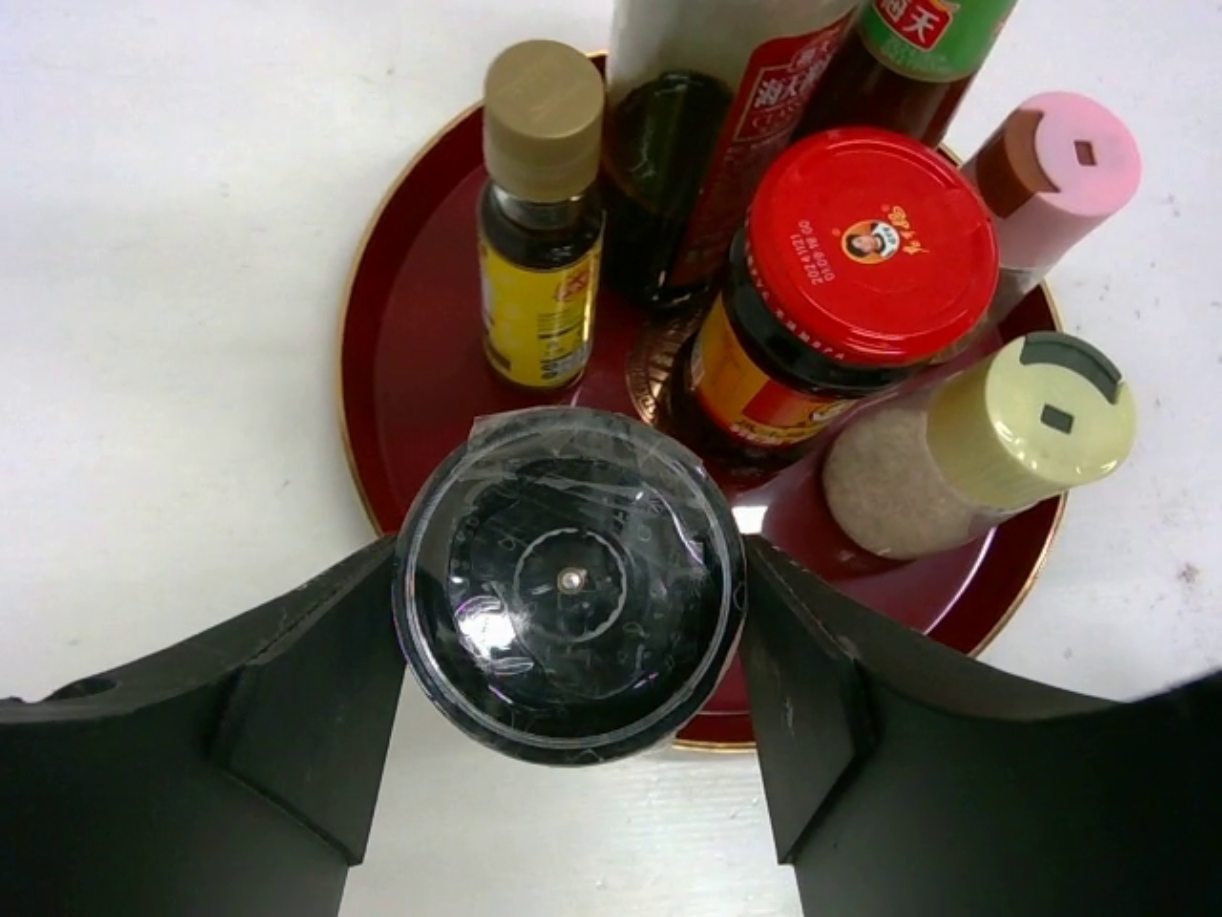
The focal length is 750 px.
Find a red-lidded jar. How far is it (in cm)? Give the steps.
Location: (863, 256)
Edges: (730, 261), (930, 357)
Size in pixels = √((930 − 730)² + (357 − 261)²) = 222 px
Physical size ≈ 5.8 cm
Depth = focal length × physical size / size in pixels = 750 × 5.8 / 222 = 19.6 cm
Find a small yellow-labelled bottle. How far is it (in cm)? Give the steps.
Location: (541, 211)
Edges: (478, 214), (602, 215)
Size in pixels = √((602 − 478)² + (215 − 214)²) = 124 px
Physical size ≈ 3.5 cm
Depth = focal length × physical size / size in pixels = 750 × 3.5 / 124 = 21.2 cm
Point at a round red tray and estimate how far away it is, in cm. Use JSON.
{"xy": [417, 381], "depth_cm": 30.8}
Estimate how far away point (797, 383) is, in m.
0.212
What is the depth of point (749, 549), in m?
0.134
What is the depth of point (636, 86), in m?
0.217
